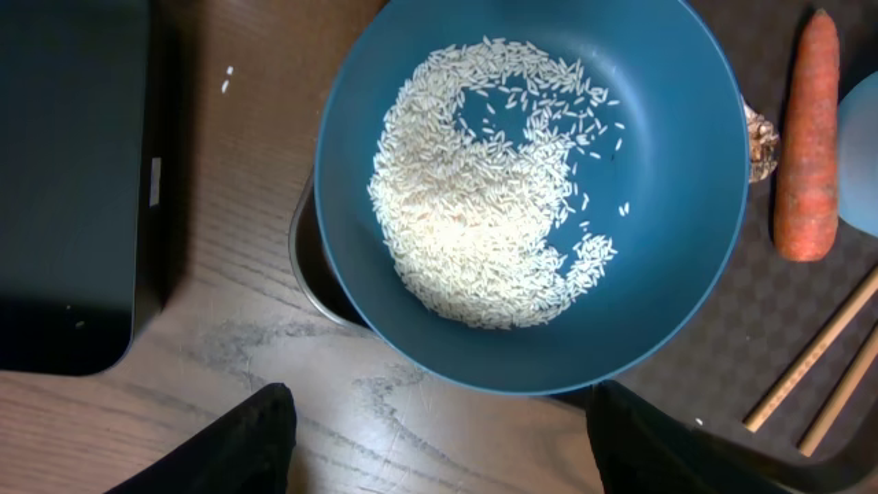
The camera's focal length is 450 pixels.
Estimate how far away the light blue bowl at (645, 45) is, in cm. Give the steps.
Physical size ≈ 19.8 cm
Edge pixels: (316, 196), (745, 196)
Size in the image = 745 - 316 = 429 px
Depth = focal length × physical size / size in the image = 450 × 19.8 / 429 = 20.8 cm
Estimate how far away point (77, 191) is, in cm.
22.3
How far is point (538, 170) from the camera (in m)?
0.240
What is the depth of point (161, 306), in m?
0.235
